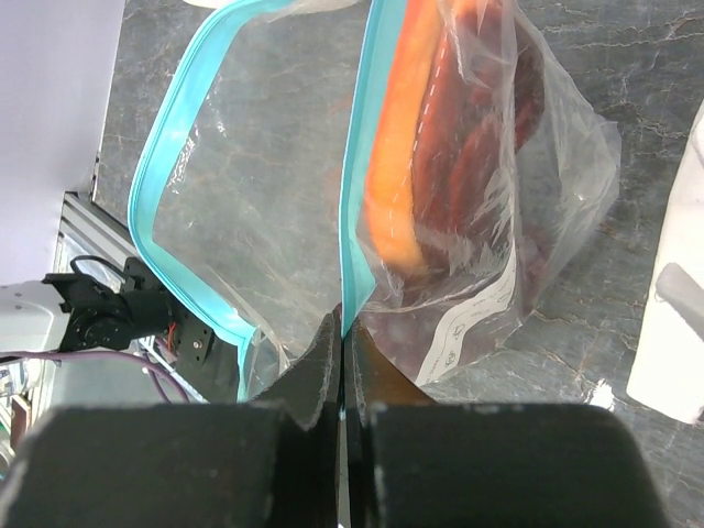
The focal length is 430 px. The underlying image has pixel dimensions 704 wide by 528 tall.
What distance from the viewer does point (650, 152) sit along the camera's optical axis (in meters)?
0.29

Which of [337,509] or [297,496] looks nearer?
[297,496]

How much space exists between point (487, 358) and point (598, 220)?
13.7 cm

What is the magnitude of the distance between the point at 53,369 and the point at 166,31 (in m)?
0.64

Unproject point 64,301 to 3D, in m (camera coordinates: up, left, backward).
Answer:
(-0.039, 0.301, -0.449)

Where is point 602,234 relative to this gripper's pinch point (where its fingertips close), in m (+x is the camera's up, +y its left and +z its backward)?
(0.042, -0.183, -0.157)

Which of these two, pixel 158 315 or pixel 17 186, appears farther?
pixel 17 186

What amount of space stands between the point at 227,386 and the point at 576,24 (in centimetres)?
50.4

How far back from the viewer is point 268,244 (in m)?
0.48

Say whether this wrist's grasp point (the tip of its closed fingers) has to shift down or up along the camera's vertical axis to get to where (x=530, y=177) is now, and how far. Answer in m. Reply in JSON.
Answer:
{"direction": "up", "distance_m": 0.087}

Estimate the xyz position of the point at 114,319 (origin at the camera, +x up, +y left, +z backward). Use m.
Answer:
(-0.062, 0.269, -0.488)

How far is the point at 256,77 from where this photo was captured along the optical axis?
0.46m

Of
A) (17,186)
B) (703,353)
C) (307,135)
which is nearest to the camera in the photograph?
(703,353)

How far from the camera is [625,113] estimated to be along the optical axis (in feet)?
0.96

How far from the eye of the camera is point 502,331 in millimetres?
341

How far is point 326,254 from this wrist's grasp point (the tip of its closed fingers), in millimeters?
293

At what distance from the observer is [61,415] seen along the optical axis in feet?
0.11

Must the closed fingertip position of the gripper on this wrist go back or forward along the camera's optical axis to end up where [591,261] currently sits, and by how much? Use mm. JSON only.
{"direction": "forward", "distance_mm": 162}

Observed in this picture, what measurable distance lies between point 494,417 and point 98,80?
2.700 ft

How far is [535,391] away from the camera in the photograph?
34.0 centimetres

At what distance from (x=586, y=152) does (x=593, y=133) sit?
0.044 feet

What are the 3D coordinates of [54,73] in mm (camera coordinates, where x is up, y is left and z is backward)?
(283, 436, -628)

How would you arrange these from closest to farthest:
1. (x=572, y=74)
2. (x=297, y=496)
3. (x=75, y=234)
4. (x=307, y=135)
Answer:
(x=297, y=496) → (x=572, y=74) → (x=307, y=135) → (x=75, y=234)

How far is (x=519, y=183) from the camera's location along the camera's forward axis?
326 mm

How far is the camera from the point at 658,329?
286mm

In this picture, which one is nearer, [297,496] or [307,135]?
[297,496]

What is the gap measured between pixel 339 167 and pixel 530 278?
0.20 metres
